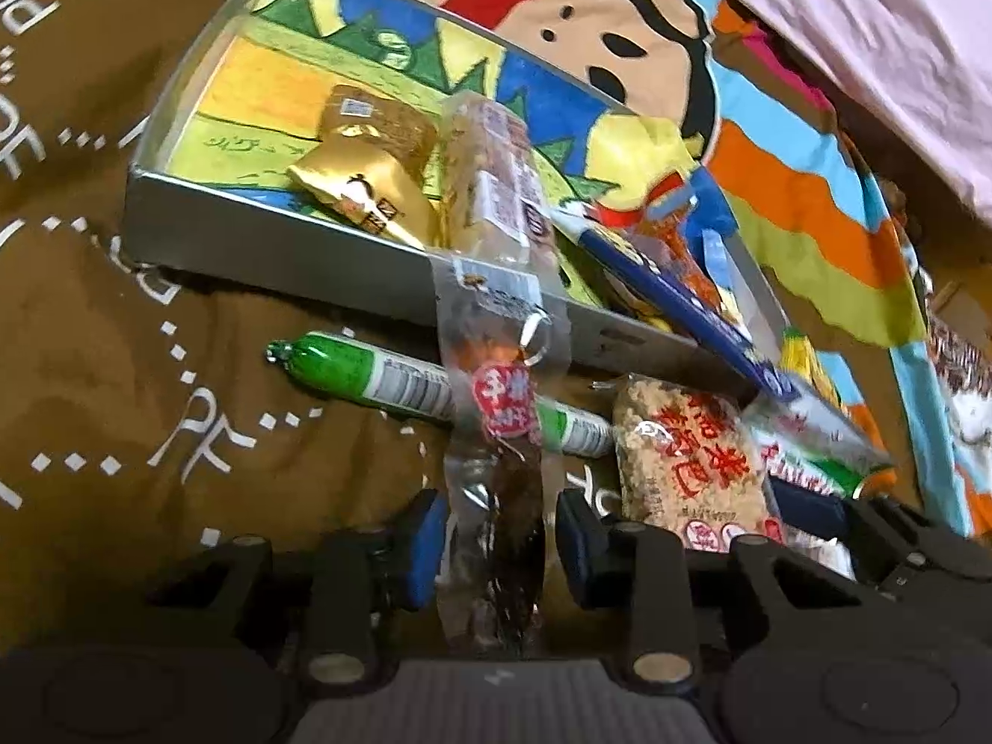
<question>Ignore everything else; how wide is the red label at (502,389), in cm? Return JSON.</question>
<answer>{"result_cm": 1.6}</answer>
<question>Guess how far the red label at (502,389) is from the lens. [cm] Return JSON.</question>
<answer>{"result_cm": 15.8}</answer>
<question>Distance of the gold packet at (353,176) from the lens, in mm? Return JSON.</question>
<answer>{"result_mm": 196}</answer>
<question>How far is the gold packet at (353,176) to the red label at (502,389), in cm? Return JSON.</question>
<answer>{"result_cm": 10.4}</answer>
